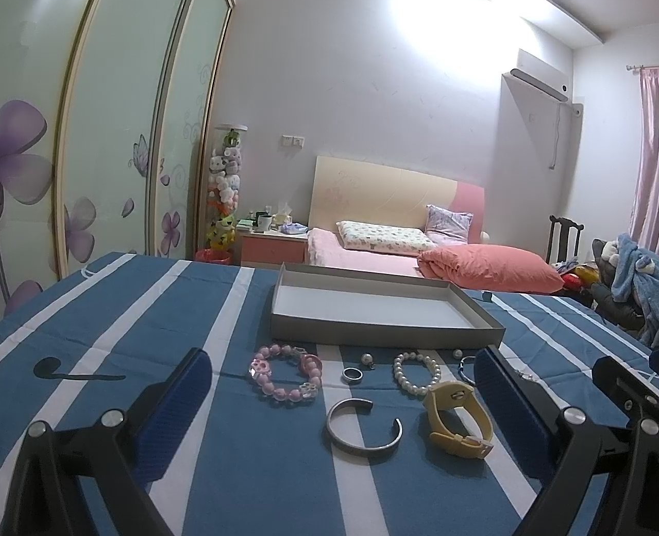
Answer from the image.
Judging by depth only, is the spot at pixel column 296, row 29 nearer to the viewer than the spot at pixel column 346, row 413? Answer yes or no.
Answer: No.
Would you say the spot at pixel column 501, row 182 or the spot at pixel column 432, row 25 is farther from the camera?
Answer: The spot at pixel column 501, row 182.
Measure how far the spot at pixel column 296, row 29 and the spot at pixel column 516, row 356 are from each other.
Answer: Approx. 2.62m.
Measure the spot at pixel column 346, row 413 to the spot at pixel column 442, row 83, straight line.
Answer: Approx. 2.76m.
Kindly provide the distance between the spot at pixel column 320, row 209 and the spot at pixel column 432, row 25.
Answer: Approx. 1.94m.
